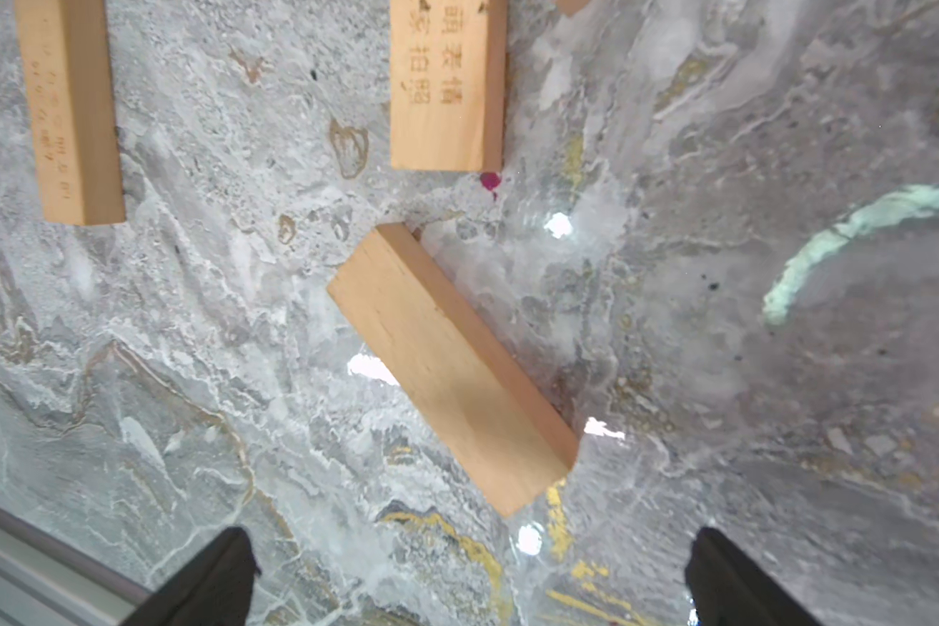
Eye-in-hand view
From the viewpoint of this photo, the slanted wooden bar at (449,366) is 12 cm away.
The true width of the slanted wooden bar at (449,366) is 3 cm.
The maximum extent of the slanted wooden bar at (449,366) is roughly 7 cm.
